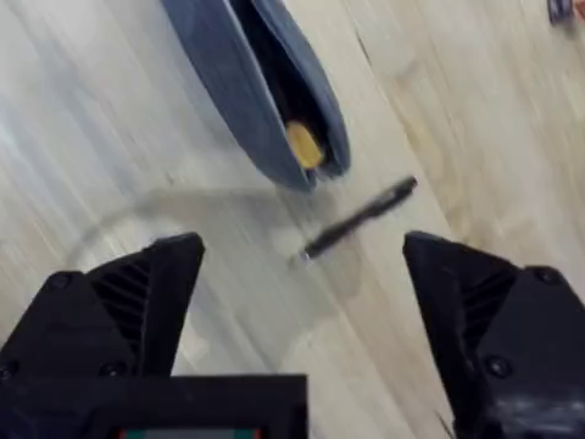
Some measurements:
### How much distance separates the camera from the point at column 539, row 114? A rough figure will do. Say it as you would aloud.
forty-six centimetres

### Along the viewing direction, how far away is the point at column 412, row 70? A rough figure will do. Say it as you would aloud.
forty-two centimetres

### hey which is further back, the point at column 539, row 207 or the point at column 297, row 116
the point at column 539, row 207

### Is the camera closer to the point at column 446, row 167 than to the point at column 118, row 248?
no

### Less than 16 centimetres from the camera: is that where the point at column 267, row 48 is?
no

### Give the 3D distance separating the point at column 267, row 48 and the point at column 118, row 248. A rough figure will do. Say it as you would aloud.
twenty-one centimetres

